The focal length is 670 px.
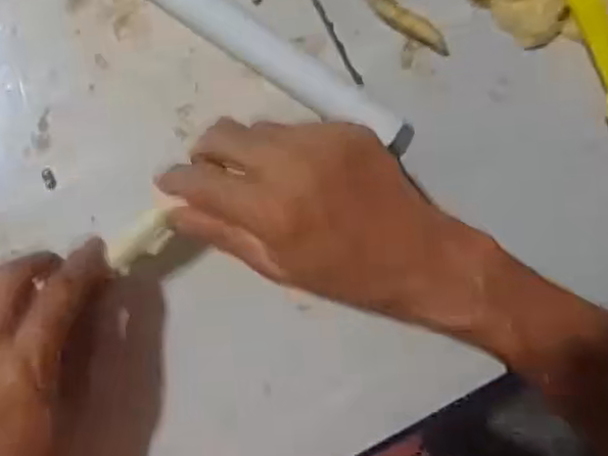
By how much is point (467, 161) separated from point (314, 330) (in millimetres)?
150

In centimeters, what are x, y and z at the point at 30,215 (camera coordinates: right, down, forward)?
(-16.5, -0.8, 38.2)

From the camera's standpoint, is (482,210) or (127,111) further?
(482,210)

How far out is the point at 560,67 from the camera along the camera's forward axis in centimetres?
41.9

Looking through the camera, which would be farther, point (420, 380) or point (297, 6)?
point (420, 380)

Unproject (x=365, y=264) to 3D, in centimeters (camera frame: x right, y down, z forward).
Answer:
(2.5, 1.5, 29.7)

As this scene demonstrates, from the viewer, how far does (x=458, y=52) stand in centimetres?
41.8

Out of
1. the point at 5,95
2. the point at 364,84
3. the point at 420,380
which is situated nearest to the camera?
the point at 5,95

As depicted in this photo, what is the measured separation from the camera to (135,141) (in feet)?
1.275

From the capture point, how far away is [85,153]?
38.5 cm

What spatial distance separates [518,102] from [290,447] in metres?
0.264

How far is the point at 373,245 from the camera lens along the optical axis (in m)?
0.295

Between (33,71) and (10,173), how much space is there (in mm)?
62

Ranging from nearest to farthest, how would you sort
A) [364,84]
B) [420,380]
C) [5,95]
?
[5,95] → [364,84] → [420,380]

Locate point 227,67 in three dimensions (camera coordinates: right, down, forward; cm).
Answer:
(-4.6, -9.5, 39.1)

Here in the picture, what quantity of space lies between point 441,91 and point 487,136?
3.9 cm

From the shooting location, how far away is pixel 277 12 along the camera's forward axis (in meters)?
0.398

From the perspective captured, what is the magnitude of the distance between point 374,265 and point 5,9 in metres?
0.263

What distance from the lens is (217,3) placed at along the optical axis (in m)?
0.391

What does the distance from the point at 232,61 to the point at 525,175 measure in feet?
0.633

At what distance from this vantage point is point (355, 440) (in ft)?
1.520

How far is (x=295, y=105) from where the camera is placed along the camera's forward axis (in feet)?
1.288

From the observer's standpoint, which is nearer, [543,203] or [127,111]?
[127,111]
